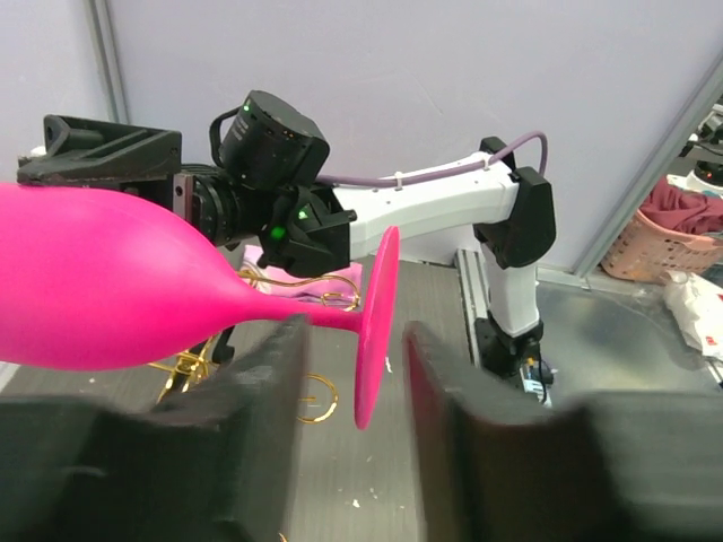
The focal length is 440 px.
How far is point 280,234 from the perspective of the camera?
36.4 cm

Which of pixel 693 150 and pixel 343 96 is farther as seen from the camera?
pixel 693 150

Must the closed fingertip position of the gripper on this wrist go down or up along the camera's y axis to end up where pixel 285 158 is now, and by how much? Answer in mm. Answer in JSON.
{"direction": "up", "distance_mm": 99}

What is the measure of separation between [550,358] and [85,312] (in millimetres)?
834

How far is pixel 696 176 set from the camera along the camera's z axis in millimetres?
964

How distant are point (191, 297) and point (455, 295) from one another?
80.3 cm

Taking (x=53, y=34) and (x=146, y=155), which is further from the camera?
(x=53, y=34)

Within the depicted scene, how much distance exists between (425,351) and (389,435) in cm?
60.2

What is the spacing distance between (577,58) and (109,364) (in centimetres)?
82.8

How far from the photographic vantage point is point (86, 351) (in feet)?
0.52

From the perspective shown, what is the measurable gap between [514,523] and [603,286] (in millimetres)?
1107

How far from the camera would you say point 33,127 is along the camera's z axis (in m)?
0.63

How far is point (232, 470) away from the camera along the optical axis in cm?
6.6

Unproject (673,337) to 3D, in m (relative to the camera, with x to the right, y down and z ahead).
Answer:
(0.666, 0.136, 0.935)

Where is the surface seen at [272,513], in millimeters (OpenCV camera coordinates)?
(-20, 53, 97)

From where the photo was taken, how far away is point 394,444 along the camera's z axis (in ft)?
2.17

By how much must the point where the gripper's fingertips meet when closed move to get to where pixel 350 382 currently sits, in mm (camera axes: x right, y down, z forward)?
(-16, 161, 575)

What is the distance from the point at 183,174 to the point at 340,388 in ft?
1.69

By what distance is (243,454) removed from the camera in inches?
2.80

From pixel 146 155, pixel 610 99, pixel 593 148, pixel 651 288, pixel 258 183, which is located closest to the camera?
pixel 146 155

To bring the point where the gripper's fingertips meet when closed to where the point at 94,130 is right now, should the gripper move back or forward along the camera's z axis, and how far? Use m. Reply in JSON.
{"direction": "forward", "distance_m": 0.105}

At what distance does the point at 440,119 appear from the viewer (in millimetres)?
816

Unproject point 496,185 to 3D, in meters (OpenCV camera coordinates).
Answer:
(0.135, -0.088, 0.444)

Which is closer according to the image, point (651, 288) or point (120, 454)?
point (120, 454)

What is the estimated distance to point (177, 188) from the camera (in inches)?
10.60

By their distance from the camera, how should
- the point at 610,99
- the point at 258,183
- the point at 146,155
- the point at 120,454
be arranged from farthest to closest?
1. the point at 610,99
2. the point at 258,183
3. the point at 146,155
4. the point at 120,454

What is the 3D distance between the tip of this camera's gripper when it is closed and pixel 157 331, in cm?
7.2
